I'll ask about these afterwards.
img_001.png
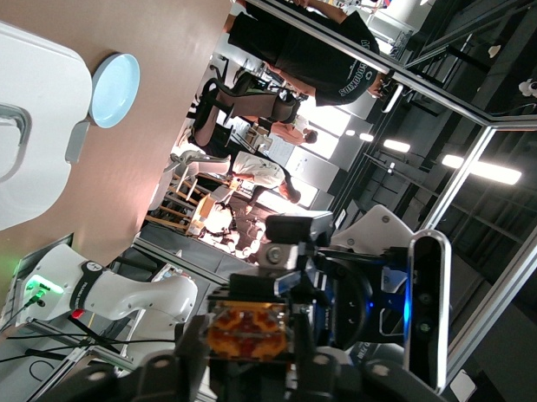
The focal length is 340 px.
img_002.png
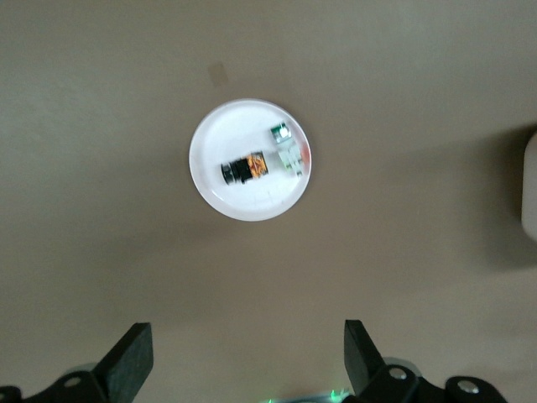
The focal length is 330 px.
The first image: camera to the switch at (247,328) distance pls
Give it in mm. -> 132 millimetres.
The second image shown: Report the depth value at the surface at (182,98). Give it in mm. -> 481 millimetres.
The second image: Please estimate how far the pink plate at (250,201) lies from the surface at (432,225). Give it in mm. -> 309 millimetres.
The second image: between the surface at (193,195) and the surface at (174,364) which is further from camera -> The surface at (174,364).
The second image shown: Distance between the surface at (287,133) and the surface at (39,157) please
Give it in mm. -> 392 millimetres.
